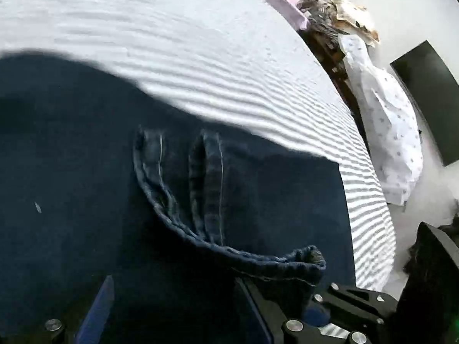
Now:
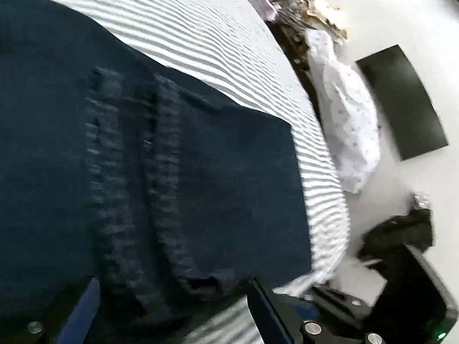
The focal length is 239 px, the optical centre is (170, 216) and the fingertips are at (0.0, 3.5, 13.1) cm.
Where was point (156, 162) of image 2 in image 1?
[202, 223]
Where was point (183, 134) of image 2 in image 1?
[229, 191]
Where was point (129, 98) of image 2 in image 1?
[176, 157]
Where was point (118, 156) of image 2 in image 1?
[167, 216]
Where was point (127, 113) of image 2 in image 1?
[175, 173]
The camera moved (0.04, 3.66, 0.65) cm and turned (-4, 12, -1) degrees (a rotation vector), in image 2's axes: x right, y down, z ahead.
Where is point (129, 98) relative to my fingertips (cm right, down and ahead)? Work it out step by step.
In image 1: (176, 157)
Lens distortion: too large to triangulate
Depth ≈ 15.4 cm
Right of the camera ≈ -3.0 cm
Down from the camera ≈ -8.4 cm
Offset = (right, down, depth) − fingertips = (-3.0, -8.4, 15.4) − (0.0, 3.5, 13.1) = (-3.0, -11.9, 2.3) cm
Would closing now pinch that exact spot? no
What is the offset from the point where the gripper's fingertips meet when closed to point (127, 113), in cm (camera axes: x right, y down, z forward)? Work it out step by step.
In image 1: (175, 173)
Lens distortion: too large to triangulate
Depth ≈ 15.4 cm
Right of the camera ≈ -3.1 cm
Down from the camera ≈ -7.1 cm
Offset = (right, down, depth) − fingertips = (-3.1, -7.1, 15.4) − (0.0, 3.5, 13.1) = (-3.1, -10.6, 2.3) cm
Would closing now pinch that exact spot? no
